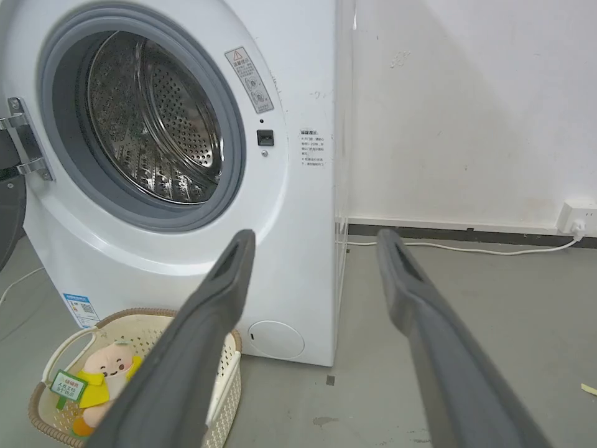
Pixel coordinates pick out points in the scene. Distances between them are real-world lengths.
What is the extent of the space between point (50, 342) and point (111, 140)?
54.2cm

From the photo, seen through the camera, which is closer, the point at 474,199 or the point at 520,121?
the point at 520,121

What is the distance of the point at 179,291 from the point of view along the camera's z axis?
57.6 cm

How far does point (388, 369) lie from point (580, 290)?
1.937ft

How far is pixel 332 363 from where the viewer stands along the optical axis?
0.60m

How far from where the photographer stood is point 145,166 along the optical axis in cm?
58.1

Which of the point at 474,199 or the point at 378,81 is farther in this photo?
the point at 474,199

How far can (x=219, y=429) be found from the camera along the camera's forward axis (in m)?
0.47

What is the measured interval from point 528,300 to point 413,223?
37.0 cm

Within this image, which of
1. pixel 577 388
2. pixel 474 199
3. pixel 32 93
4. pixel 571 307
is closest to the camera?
pixel 32 93

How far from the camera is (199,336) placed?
7.1cm

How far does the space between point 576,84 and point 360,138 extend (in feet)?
1.80

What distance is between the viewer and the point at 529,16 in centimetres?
66.3

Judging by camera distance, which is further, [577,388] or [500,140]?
[500,140]

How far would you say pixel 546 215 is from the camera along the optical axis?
34.79 inches

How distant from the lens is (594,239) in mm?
889

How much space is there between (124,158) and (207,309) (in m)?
0.60

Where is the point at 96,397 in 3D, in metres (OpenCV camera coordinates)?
(-0.323, 0.276, 0.483)

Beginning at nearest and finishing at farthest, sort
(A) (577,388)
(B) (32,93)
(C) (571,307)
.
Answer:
1. (B) (32,93)
2. (A) (577,388)
3. (C) (571,307)

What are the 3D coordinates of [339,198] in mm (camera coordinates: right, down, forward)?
(63, -41, 477)

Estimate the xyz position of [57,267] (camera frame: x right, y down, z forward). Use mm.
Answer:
(-493, 88, 623)

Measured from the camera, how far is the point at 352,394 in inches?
22.99

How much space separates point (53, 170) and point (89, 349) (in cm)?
32.3
